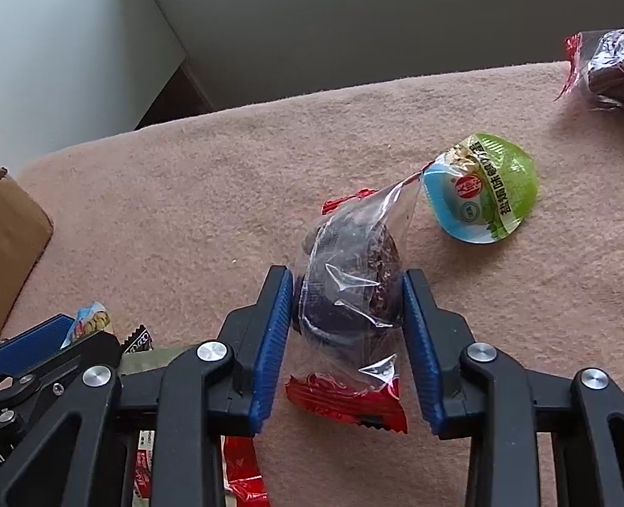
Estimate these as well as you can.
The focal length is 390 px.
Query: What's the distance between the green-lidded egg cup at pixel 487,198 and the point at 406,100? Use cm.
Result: roughly 8.7 centimeters
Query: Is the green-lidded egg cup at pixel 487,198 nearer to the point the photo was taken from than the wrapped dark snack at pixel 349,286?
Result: no
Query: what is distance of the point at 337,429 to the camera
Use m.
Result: About 0.122 meters from the camera.
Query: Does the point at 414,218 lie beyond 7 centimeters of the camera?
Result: yes
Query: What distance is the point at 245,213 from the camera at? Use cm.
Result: Approximately 18.9 centimeters.
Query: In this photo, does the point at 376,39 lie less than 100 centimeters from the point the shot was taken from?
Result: yes
